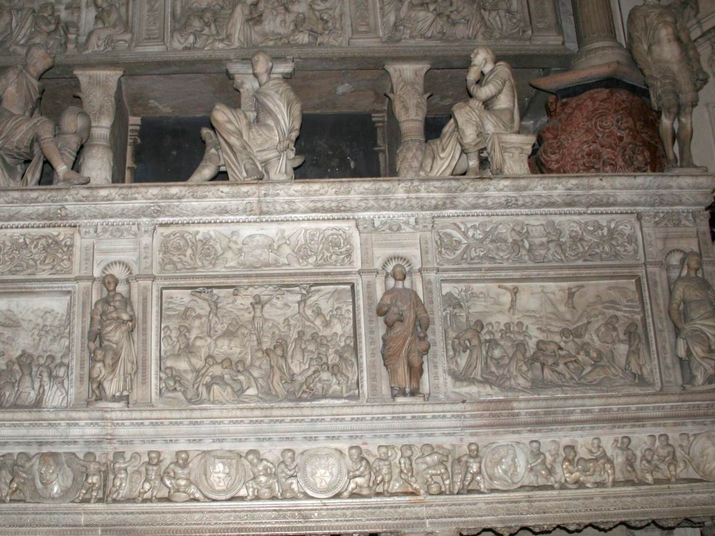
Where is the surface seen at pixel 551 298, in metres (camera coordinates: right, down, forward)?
(1.82, 0.29, 8.36)

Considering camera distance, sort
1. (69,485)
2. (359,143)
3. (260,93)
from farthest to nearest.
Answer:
(359,143) → (260,93) → (69,485)

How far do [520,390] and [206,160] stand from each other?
3782 mm

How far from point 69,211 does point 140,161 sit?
87.8 inches

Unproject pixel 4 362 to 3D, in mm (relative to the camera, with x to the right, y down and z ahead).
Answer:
(-3253, 877, 7764)

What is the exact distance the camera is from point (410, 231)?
829 centimetres

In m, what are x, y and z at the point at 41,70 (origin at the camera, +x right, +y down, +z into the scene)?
(-3.33, -2.09, 8.88)

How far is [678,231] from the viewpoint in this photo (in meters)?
8.53

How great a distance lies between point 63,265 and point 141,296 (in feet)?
2.68

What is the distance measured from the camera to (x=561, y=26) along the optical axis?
34.2 feet

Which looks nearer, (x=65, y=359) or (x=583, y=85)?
(x=65, y=359)

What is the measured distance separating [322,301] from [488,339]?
1.57m

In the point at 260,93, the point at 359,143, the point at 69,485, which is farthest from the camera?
the point at 359,143

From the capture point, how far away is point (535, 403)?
775 centimetres

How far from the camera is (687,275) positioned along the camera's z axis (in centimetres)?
824

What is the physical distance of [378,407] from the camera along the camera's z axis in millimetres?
7580

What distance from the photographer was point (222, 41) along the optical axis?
9.84 metres

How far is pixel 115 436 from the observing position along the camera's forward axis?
290 inches

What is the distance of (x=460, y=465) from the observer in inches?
299

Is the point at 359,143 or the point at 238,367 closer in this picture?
the point at 238,367

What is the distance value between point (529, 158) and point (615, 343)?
2306mm

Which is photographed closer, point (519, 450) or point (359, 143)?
point (519, 450)

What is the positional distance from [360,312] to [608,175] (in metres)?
2.72
